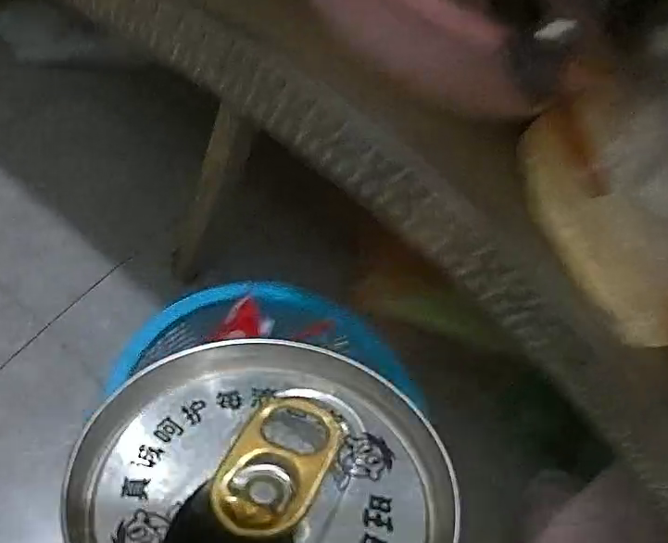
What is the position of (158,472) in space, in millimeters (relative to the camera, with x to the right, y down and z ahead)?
(-26, 30, 79)

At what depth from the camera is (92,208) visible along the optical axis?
68.8 cm

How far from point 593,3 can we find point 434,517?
2.013 ft

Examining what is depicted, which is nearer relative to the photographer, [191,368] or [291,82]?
[191,368]

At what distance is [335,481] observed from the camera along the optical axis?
0.266ft

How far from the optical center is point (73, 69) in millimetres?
814

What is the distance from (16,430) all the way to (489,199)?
1.626ft

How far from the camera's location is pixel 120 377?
373 mm

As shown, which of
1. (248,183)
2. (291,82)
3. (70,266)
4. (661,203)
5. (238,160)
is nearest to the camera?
(661,203)

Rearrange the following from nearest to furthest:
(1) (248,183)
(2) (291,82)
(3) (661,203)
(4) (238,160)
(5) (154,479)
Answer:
(5) (154,479) → (3) (661,203) → (2) (291,82) → (4) (238,160) → (1) (248,183)

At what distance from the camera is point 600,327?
1.198ft

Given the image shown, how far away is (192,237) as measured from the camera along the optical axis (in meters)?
0.603

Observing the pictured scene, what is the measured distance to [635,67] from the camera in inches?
13.65

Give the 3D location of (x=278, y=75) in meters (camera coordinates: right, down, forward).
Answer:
(-0.034, -0.139, 0.384)

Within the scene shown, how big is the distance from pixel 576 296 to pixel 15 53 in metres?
0.877

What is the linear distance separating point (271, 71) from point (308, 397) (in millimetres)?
336

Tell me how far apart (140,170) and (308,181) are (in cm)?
23.7

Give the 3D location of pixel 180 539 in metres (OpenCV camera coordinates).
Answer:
(-0.021, 0.037, 0.071)

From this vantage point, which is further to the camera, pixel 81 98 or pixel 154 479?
pixel 81 98

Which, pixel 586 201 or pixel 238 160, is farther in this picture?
pixel 238 160

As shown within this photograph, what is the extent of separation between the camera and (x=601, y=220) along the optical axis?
34.8 cm

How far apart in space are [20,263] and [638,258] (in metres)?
0.630

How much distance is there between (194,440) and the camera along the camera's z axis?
84mm
